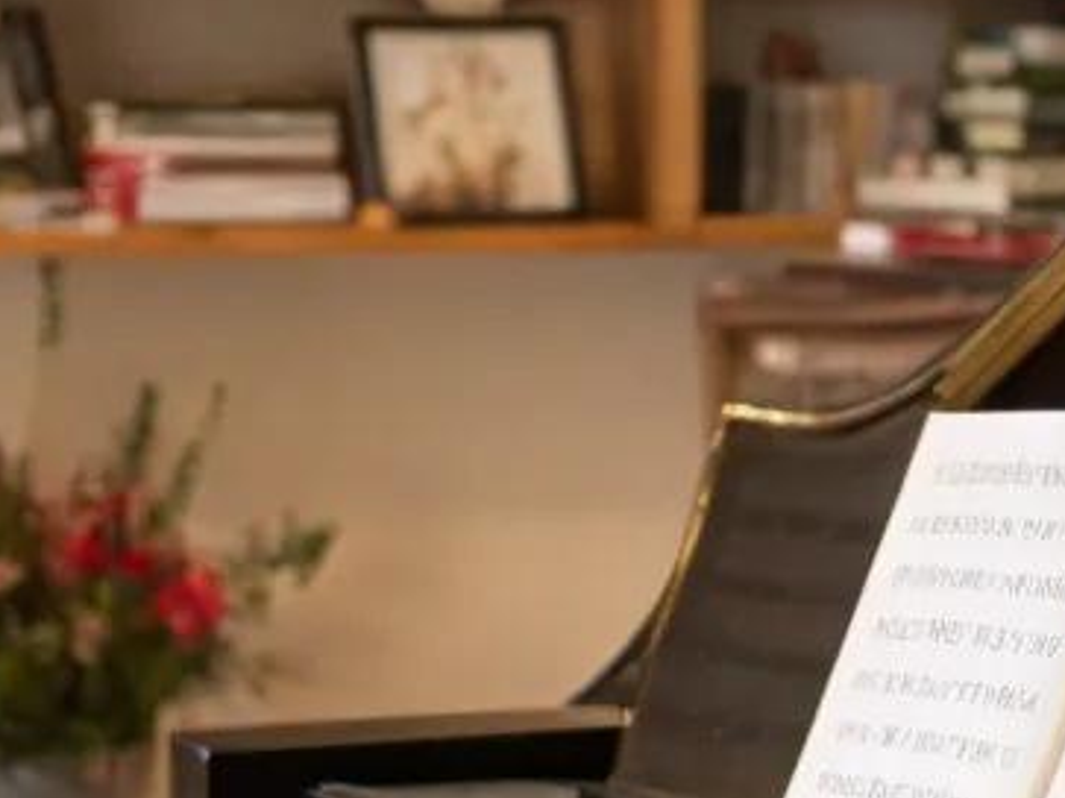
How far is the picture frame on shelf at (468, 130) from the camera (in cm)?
405.1
